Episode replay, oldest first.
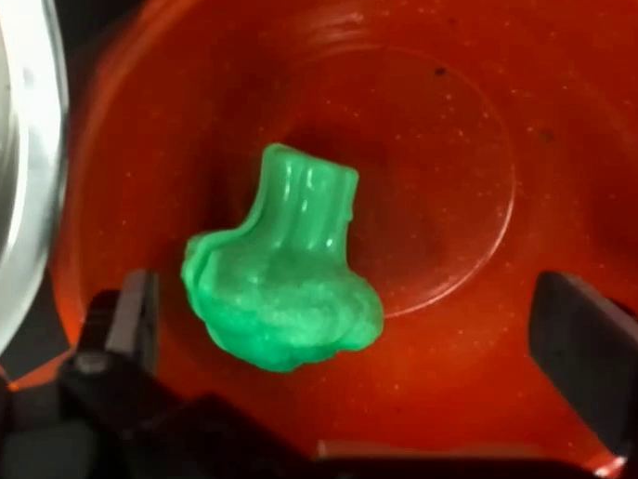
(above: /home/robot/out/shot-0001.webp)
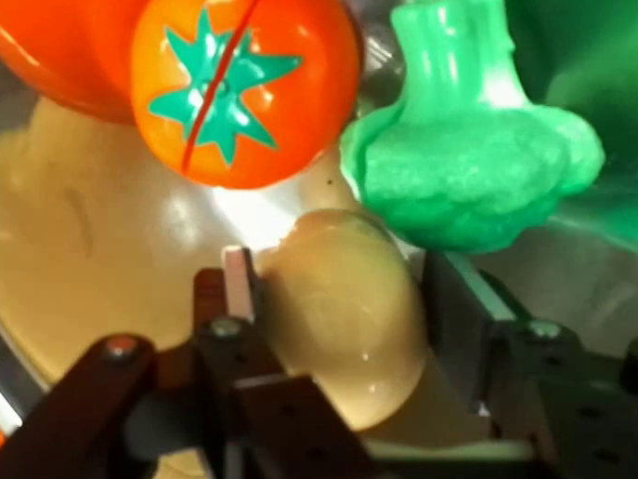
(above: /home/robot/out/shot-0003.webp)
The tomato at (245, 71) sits 153 mm from the camera.
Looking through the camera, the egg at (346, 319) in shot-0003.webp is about 147 mm away.
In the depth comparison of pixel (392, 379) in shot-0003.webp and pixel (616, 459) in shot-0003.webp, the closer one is pixel (616, 459) in shot-0003.webp.
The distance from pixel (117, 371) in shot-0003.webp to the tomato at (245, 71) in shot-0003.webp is 76 mm.
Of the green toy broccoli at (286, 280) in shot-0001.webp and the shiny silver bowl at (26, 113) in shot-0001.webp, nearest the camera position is the shiny silver bowl.
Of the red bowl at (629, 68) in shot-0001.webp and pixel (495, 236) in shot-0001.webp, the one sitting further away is pixel (495, 236) in shot-0001.webp.
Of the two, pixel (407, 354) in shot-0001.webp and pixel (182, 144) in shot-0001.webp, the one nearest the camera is pixel (182, 144) in shot-0001.webp.
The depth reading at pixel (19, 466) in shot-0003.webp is 87 mm.
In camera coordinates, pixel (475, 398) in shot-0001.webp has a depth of 214 mm.
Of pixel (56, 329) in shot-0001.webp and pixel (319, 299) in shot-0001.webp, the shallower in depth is pixel (319, 299) in shot-0001.webp.
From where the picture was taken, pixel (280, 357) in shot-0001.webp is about 182 mm away.
